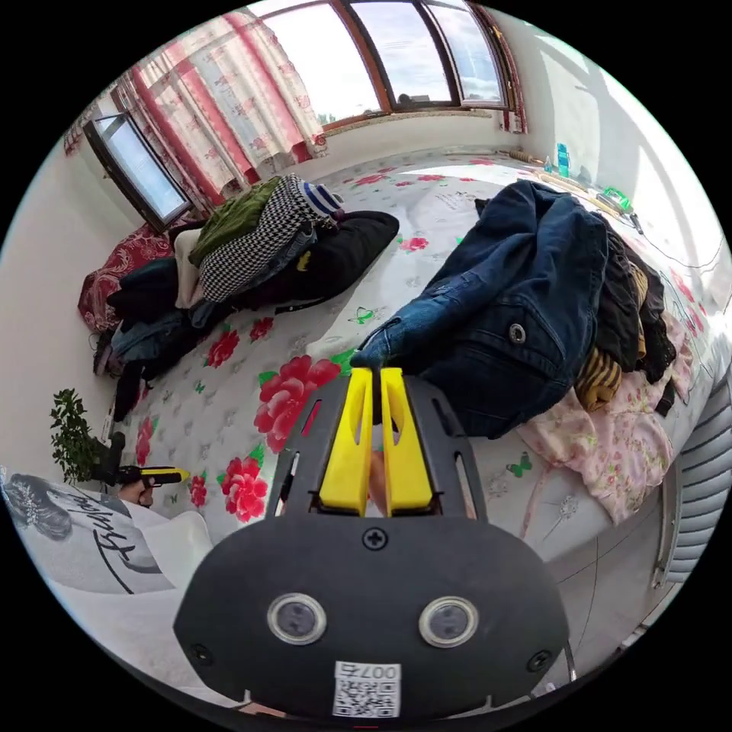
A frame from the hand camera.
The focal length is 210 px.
**Question:** Measure the straight-line distance from the surface at (266, 486) to the surface at (366, 294). Answer in inches.
**Answer:** About 18.1 inches apart.

**Question:** As seen in the photo, which lies farther from the camera: the surface at (266, 486) or the surface at (366, 294)?
**Answer:** The surface at (366, 294) is the farther one.

**Question:** What distance is the surface at (309, 354) from the camera at, in inches?
**Answer:** It's about 17.7 inches away.

**Question:** Need depth of the surface at (344, 298) from the camera. Answer in inches.
**Answer:** 19.8 inches from the camera.

